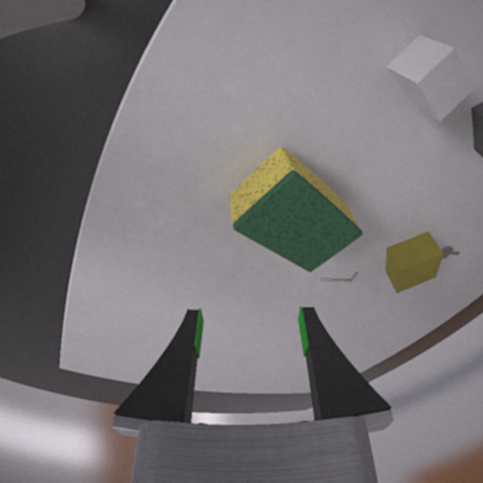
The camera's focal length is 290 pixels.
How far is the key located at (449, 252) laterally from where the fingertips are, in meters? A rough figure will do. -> 0.28 m to the right
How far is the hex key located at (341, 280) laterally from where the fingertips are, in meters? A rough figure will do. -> 0.11 m to the right
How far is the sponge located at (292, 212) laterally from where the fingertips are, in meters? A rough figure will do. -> 0.03 m to the right
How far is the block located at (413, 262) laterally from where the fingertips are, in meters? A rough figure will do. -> 0.18 m to the right
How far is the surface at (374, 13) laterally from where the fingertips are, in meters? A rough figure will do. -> 0.08 m to the right
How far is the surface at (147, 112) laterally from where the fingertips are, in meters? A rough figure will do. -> 0.07 m to the left
